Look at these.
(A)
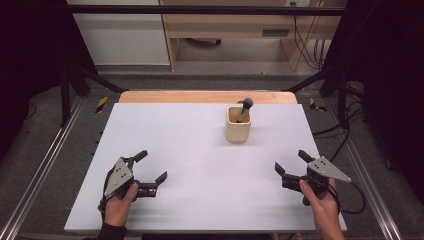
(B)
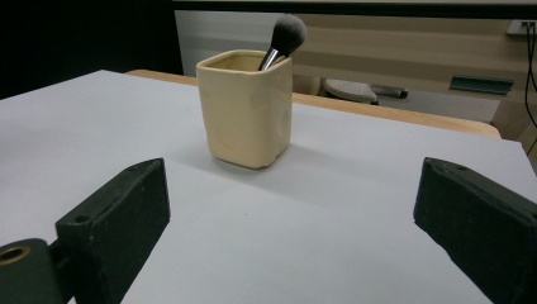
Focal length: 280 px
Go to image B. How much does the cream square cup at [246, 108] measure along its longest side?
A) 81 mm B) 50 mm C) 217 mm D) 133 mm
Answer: D
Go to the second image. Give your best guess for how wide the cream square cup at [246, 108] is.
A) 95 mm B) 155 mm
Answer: A
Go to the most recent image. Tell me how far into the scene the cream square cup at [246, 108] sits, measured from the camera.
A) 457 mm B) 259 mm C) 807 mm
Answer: B
